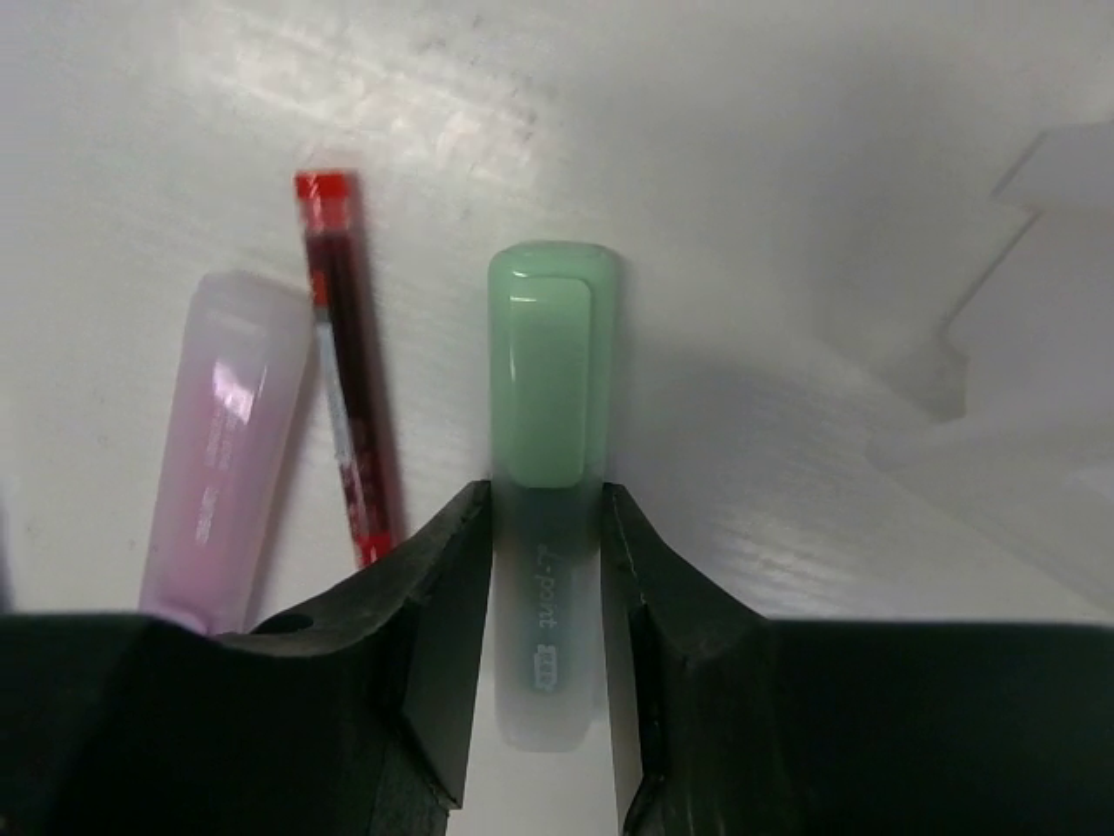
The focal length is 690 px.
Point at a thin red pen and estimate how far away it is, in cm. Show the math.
Pixel: (343, 368)
Edges: (322, 370), (381, 362)
Size in pixels = sqrt((381 - 322)**2 + (370 - 362)**2) = 60 px
Physical size ~ 1.2 cm
Distance = focal length * physical size / size in pixels = 690 * 1.2 / 60 = 13.8 cm
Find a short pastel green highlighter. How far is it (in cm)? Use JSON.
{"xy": [547, 385], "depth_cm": 12.9}
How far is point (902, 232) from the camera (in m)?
0.13
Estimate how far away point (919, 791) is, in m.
0.03
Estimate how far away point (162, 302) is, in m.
0.14
